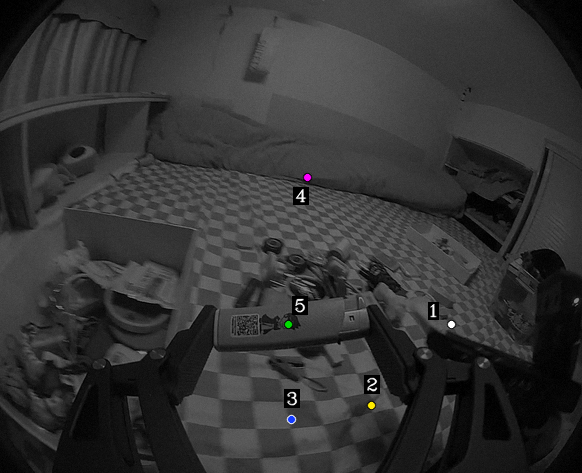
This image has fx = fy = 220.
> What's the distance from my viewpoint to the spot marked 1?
Around 41.6 centimeters.
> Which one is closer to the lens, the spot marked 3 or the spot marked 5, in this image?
The spot marked 5.
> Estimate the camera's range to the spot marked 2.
Around 23.9 centimeters.
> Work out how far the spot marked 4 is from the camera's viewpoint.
Around 101.5 centimeters.
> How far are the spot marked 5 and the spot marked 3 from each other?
Around 20.2 centimeters.
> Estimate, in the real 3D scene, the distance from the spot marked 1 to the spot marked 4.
Around 85.3 centimeters.
